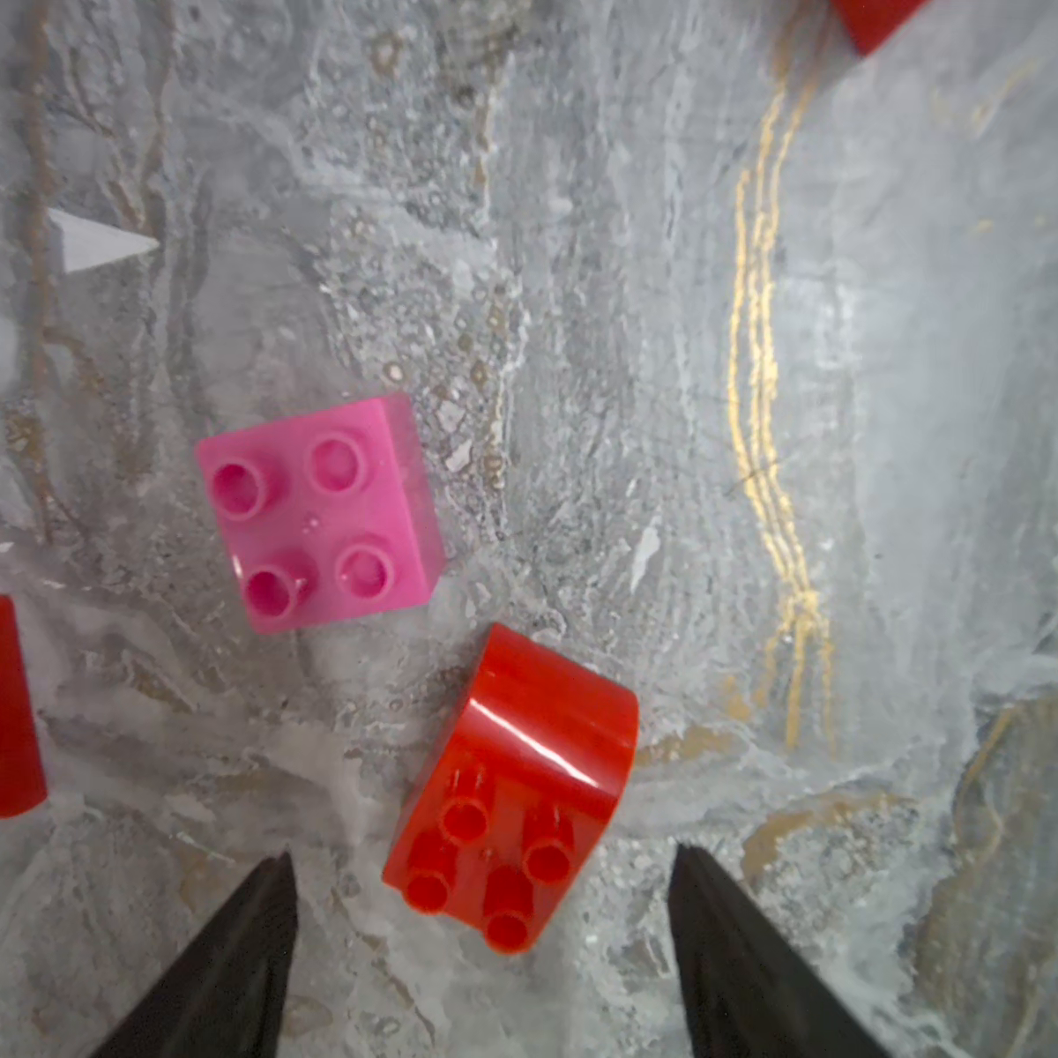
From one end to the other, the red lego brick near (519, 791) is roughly 0.049 metres.
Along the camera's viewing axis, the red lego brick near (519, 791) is 0.099 metres out.
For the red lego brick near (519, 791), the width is 0.030 metres.
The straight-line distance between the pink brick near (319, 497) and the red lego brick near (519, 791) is 0.056 metres.
